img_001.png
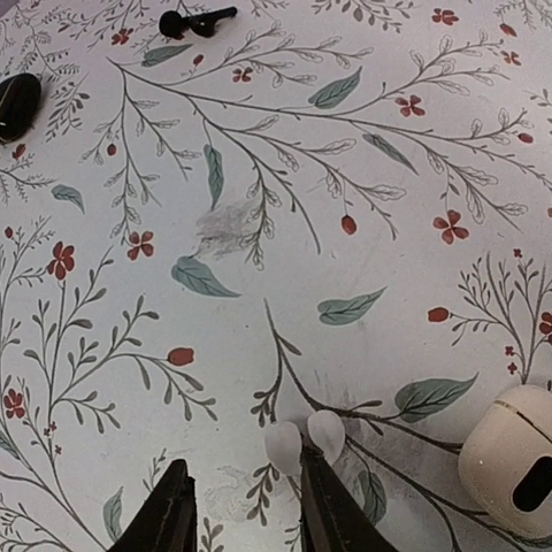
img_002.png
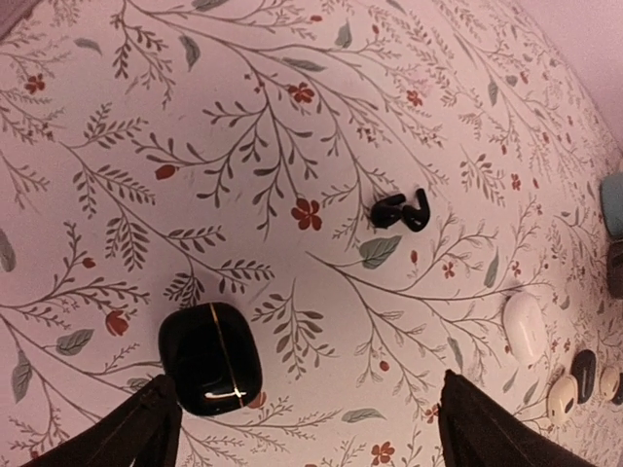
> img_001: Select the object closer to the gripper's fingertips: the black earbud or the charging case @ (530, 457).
The charging case
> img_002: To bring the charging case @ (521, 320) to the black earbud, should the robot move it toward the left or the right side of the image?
Left
